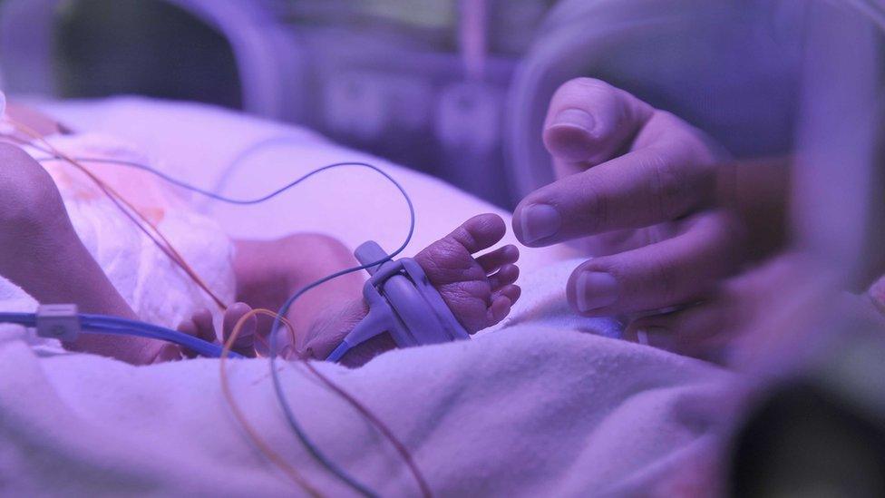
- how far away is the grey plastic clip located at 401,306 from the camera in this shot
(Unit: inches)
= 11.1
